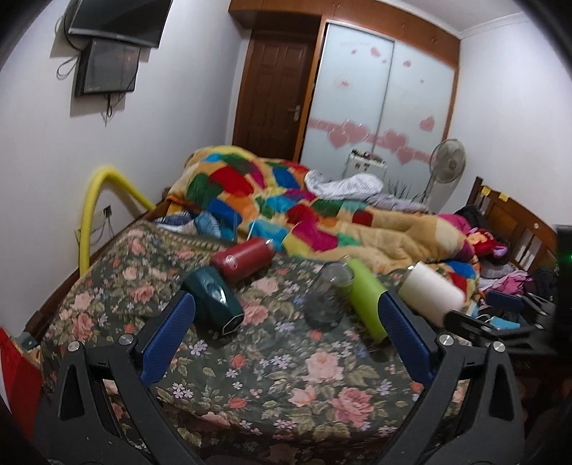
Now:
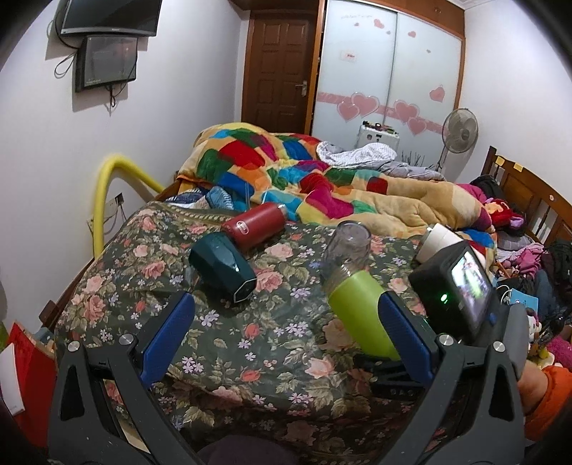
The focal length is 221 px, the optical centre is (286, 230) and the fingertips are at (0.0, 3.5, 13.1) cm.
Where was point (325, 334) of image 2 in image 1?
[308, 367]
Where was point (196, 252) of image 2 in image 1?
[186, 284]
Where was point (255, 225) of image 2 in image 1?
[243, 260]
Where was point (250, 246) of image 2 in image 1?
[238, 279]
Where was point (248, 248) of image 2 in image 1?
[236, 281]
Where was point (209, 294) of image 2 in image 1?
[197, 324]
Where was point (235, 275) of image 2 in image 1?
[224, 309]
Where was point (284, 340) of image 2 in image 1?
[269, 371]
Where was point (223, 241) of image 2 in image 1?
[213, 274]
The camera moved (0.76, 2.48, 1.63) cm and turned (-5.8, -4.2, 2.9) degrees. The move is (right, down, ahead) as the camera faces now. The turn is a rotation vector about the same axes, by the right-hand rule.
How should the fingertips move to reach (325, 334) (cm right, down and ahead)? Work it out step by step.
Match in image 1: (308, 367)
Lens distortion: too large to triangulate
Estimated depth ≈ 26.5 cm
Right of the camera ≈ 5.2 cm
Down from the camera ≈ 13.8 cm
Offset = (right, down, depth) − fingertips = (5.2, 13.8, 26.5) − (0.0, 3.5, 13.1) = (5.2, 10.3, 13.4) cm
Is that point where the fingertips would close? no
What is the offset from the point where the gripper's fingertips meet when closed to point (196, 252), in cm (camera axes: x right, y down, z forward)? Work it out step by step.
Match in image 1: (186, 284)
Lens distortion: too large to triangulate
Estimated depth ≈ 28.5 cm
Right of the camera ≈ -12.4 cm
Down from the camera ≈ 3.1 cm
Offset = (right, down, depth) − fingertips = (-12.4, 3.1, 28.5) − (0.0, 3.5, 13.1) = (-12.4, -0.4, 15.4) cm
Is that point where the fingertips would close? no
